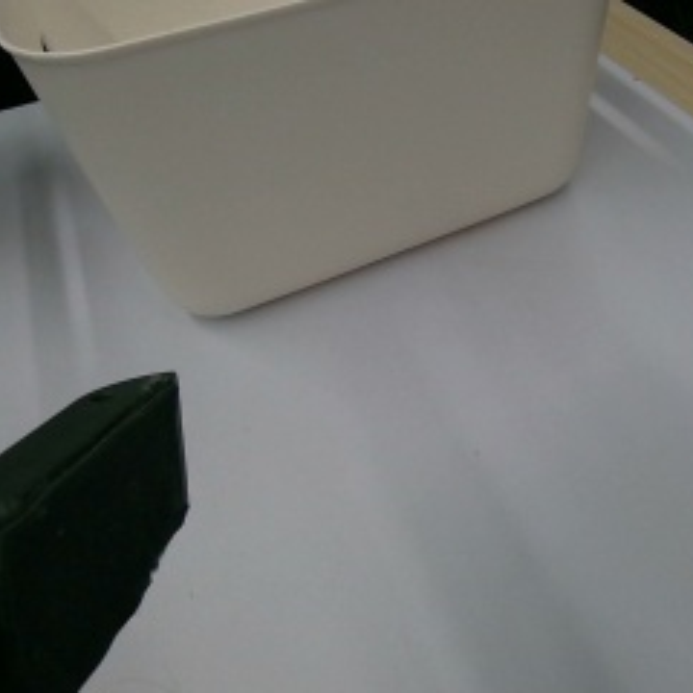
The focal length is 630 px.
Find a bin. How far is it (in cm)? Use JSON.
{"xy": [298, 134], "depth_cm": 25.4}
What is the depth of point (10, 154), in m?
0.426
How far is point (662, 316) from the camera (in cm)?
30.8
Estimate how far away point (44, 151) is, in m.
0.427
